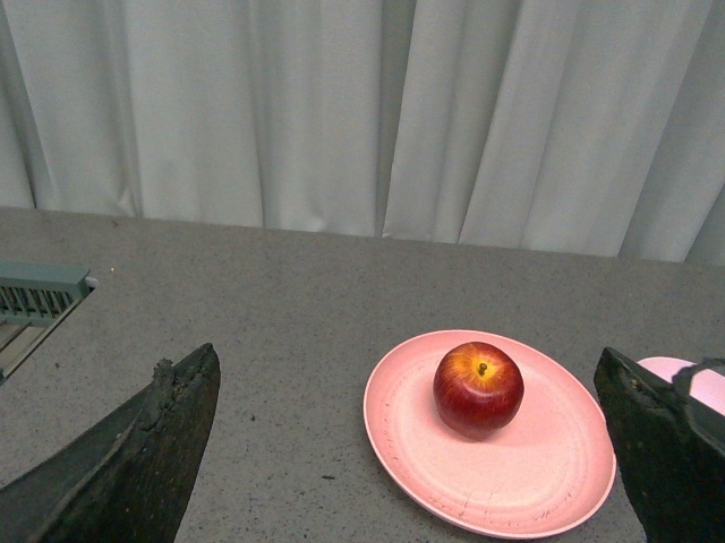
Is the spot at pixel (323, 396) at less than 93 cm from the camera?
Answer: yes
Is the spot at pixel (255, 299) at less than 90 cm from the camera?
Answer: yes
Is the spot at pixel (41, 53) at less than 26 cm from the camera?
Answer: no
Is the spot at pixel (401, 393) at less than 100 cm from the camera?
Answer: yes
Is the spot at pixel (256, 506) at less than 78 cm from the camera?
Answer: yes
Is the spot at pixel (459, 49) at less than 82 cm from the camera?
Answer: yes
